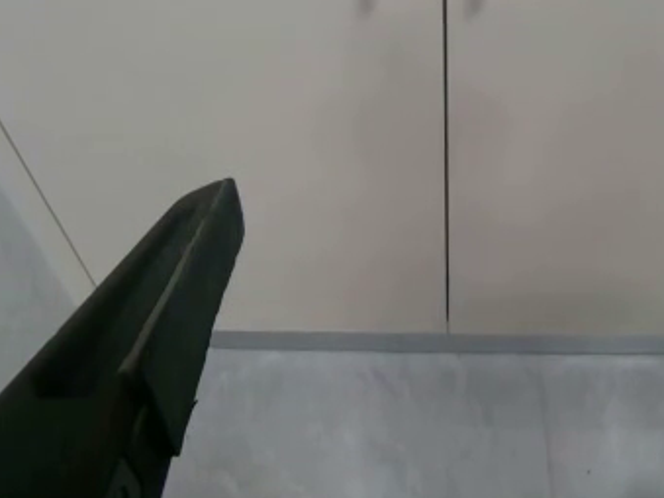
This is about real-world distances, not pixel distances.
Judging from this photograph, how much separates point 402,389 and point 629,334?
309 mm

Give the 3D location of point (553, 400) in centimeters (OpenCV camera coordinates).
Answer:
(29.5, 20.3, 81.9)

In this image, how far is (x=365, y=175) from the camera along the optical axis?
0.617m

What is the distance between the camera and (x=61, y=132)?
24.59 inches

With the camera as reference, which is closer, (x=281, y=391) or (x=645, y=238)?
(x=645, y=238)

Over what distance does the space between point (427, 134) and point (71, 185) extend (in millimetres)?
357

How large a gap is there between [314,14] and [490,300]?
389 millimetres

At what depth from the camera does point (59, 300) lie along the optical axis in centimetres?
78.5

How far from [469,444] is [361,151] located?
426mm

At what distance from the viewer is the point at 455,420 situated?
2.720ft

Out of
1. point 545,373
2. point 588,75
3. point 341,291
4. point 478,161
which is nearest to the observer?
point 588,75

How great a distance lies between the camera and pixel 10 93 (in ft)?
1.967

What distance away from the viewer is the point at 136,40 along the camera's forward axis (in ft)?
1.784

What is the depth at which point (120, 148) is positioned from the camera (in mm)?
629

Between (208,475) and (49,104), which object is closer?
(49,104)

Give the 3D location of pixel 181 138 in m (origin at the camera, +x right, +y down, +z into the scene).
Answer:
(-0.135, -0.102, 0.611)

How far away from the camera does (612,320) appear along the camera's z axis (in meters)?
0.727

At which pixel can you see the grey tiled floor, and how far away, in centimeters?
(459, 436), 81.5 centimeters
